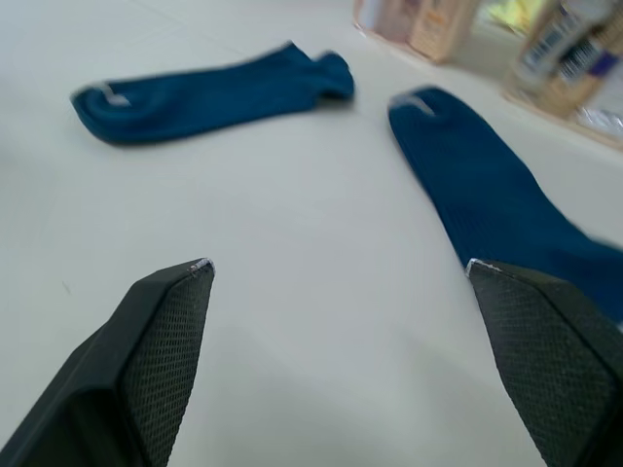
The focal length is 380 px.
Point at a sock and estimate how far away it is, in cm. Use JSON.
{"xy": [171, 106], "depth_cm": 25.6}
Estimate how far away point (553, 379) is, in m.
0.07
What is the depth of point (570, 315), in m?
0.07
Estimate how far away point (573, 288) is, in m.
0.07
